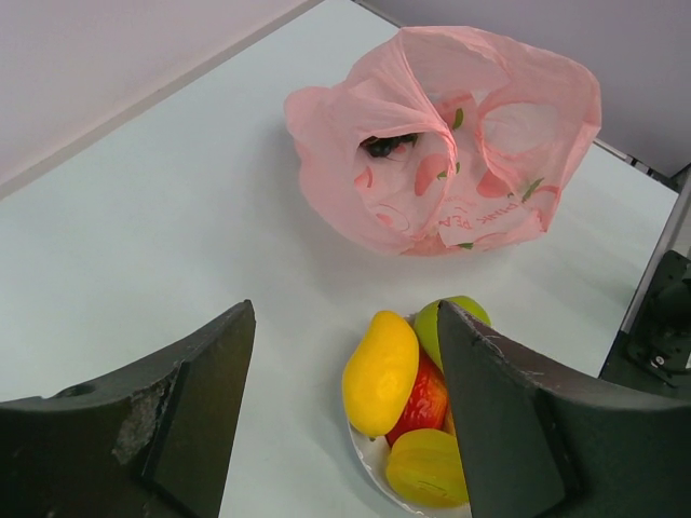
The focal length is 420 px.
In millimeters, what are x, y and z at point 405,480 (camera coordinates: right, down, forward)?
(48, 186, 357)

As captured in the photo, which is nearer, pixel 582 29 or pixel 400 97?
pixel 400 97

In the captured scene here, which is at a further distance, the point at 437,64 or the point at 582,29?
the point at 582,29

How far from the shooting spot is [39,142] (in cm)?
54.6

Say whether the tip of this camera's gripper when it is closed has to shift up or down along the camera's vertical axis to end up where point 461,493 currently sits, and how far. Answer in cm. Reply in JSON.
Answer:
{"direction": "down", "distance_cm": 17.7}

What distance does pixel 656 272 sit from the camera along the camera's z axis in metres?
0.57

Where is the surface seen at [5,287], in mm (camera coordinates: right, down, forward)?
(-382, 28, 464)

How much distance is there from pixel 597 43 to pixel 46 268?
0.84 meters

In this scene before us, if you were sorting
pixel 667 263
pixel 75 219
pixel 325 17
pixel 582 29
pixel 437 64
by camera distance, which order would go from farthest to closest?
1. pixel 325 17
2. pixel 582 29
3. pixel 667 263
4. pixel 75 219
5. pixel 437 64

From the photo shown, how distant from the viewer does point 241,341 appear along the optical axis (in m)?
0.13

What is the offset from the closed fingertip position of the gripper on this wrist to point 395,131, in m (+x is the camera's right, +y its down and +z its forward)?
(0.034, -0.109, 0.142)

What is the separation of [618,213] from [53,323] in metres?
0.76

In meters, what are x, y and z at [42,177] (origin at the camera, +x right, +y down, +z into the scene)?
(-0.397, -0.110, 0.540)

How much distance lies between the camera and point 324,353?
0.47m

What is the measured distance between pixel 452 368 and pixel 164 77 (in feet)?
2.23

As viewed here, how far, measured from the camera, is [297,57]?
70.6 cm

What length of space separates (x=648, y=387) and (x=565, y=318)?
11.8 cm

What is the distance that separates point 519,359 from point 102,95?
666 millimetres

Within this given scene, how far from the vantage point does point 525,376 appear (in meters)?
0.08

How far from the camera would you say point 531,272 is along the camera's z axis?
1.821ft

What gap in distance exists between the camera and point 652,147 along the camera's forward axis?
0.71 m

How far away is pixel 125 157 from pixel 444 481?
54.9 cm

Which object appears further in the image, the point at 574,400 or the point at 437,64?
the point at 437,64

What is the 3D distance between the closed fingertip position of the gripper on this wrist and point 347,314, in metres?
0.35

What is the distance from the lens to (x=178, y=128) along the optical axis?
0.60 meters

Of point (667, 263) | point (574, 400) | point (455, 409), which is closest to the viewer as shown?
point (574, 400)

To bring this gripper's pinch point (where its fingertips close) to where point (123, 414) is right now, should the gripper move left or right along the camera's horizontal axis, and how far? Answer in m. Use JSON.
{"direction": "left", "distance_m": 0.033}
